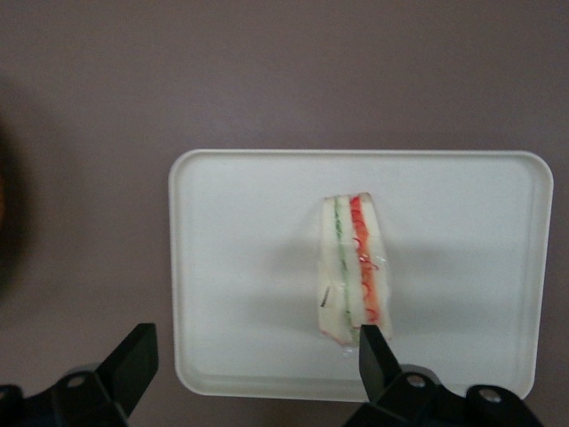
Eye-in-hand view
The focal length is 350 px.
how big is the sandwich located at (355, 265) lengthwise
No need to be exact. 14 cm.
I need to know which of the sandwich located at (355, 265) and the cream tray located at (240, 267) is farther from the camera. The cream tray.
Please determine how far apart the sandwich located at (355, 265) and the cream tray located at (240, 267) are. No need to be exact. 12 cm.
Before the grasp: does the sandwich located at (355, 265) fit within a 5 cm grip aperture? (Y/N) N.
